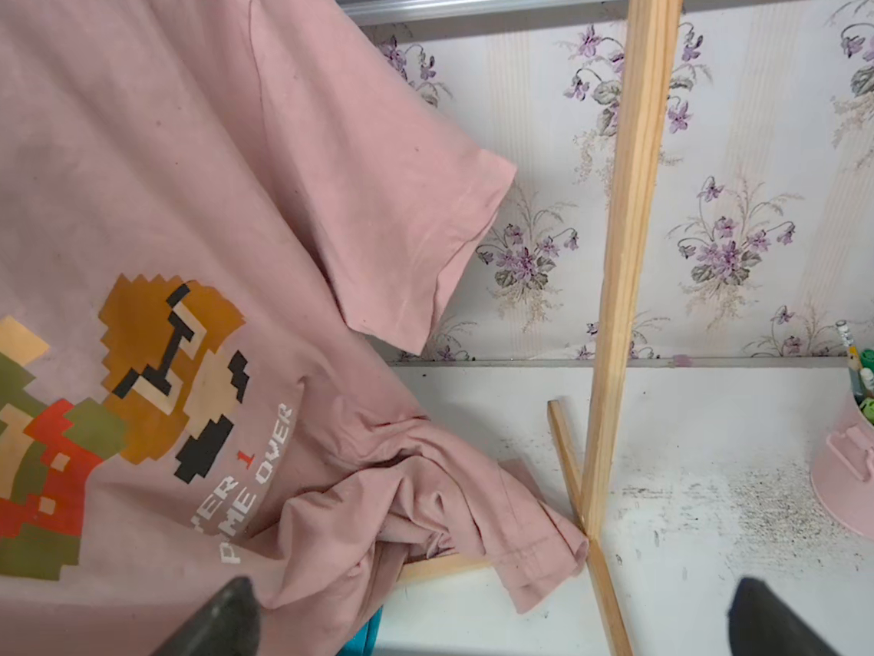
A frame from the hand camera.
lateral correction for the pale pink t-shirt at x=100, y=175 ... Left
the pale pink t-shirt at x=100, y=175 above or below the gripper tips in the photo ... Above
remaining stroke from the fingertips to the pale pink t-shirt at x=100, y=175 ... 20.9 cm
